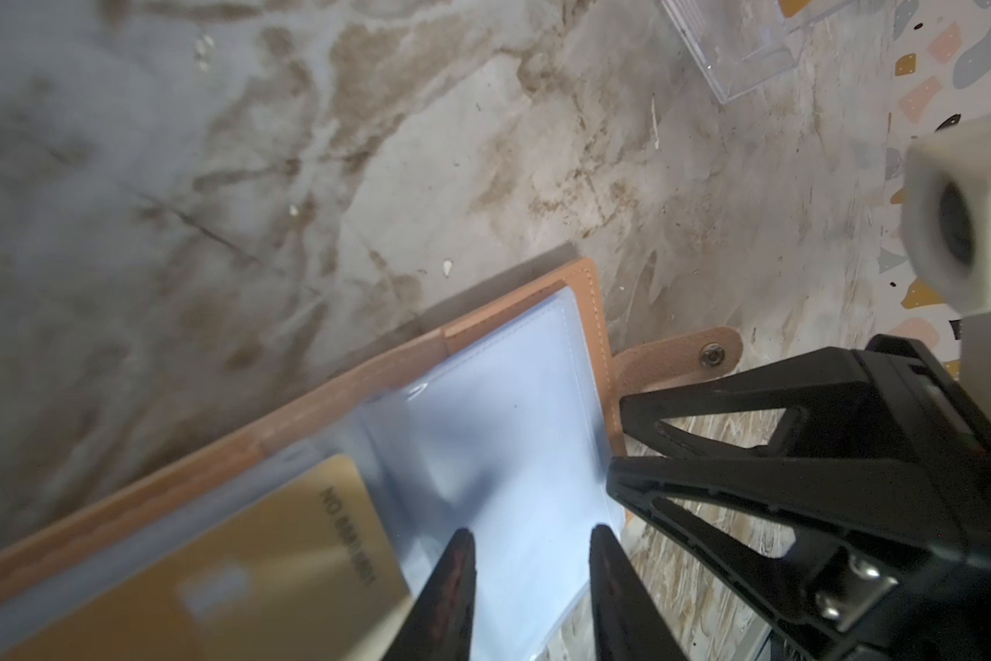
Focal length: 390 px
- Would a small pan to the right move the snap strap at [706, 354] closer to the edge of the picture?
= no
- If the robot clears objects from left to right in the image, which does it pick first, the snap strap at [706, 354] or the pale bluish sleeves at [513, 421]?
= the pale bluish sleeves
